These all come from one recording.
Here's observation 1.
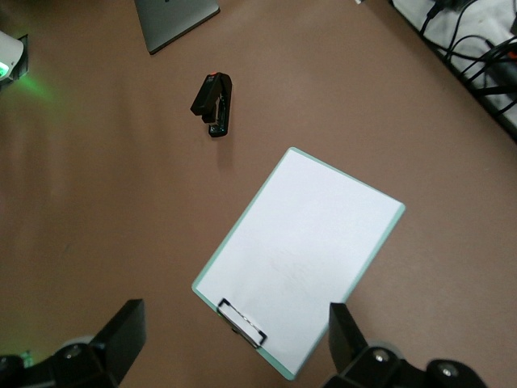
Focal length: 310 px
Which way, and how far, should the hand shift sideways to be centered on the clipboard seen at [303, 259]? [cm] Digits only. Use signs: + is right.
8.2
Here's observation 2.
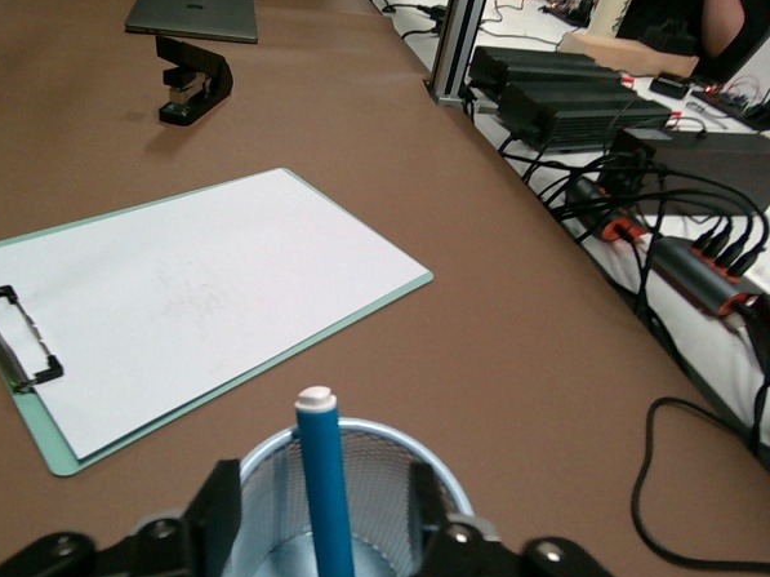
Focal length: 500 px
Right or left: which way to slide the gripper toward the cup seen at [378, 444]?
right
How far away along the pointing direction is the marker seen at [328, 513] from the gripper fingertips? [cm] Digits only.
1.0
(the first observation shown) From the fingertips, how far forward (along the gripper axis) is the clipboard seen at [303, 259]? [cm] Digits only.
32.4
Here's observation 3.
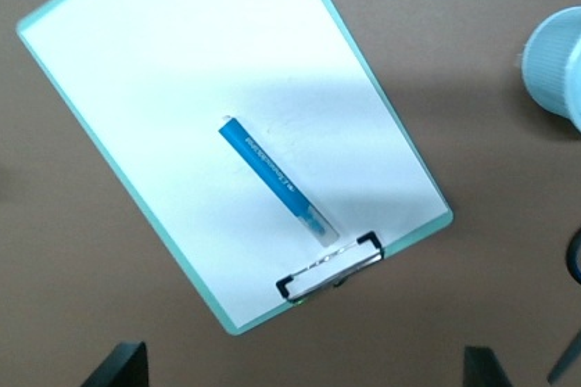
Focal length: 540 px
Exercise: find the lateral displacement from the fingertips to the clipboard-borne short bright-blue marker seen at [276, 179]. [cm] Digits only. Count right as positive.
-4.1
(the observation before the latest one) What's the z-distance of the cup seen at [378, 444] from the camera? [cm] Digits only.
19.8
